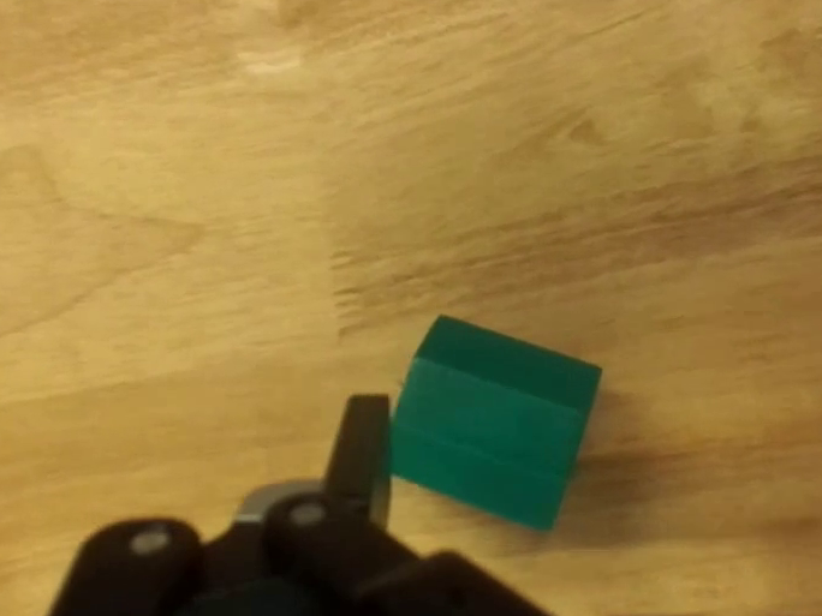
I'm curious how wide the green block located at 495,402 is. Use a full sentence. The breadth of the green block located at 495,402 is about 3.7 centimetres.
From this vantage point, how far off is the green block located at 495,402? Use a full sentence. The green block located at 495,402 appears at a camera distance of 17.9 centimetres.
